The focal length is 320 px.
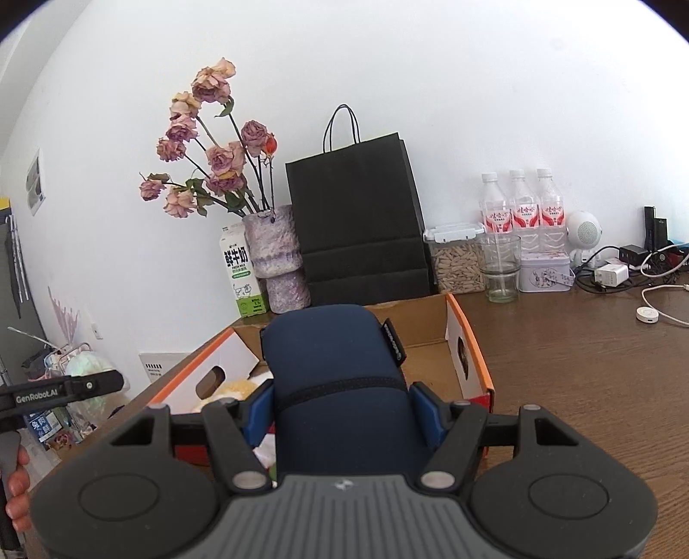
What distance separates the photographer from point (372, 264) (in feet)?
2.05

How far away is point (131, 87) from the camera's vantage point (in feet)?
2.48

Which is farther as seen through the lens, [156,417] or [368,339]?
[368,339]

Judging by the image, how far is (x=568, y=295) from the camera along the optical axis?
1.539 ft

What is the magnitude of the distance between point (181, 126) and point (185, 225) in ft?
1.47

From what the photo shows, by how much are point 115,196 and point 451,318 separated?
1245mm

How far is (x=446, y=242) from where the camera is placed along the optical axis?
0.57 metres

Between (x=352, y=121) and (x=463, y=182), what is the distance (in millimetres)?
277

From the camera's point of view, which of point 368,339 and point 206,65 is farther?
point 206,65

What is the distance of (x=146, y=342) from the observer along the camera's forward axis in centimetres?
116.1

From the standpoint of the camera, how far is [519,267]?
1.625 feet

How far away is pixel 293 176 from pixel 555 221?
0.55 metres

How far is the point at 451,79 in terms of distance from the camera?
52.9 centimetres

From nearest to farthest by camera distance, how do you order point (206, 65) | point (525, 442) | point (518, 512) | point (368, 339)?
1. point (518, 512)
2. point (525, 442)
3. point (368, 339)
4. point (206, 65)

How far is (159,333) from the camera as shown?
1.11 meters

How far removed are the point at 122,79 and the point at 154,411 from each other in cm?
139.4

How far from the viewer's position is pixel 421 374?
0.37m

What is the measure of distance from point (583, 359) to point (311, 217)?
545 millimetres

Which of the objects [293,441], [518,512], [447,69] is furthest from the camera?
[447,69]

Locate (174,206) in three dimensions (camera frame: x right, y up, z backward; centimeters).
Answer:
(-36.4, 22.2, -58.7)

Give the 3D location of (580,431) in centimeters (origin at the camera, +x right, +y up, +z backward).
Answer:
(20.8, -10.7, -21.2)

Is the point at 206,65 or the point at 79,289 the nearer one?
the point at 206,65

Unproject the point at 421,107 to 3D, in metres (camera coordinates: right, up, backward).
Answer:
(0.165, 0.438, -0.575)
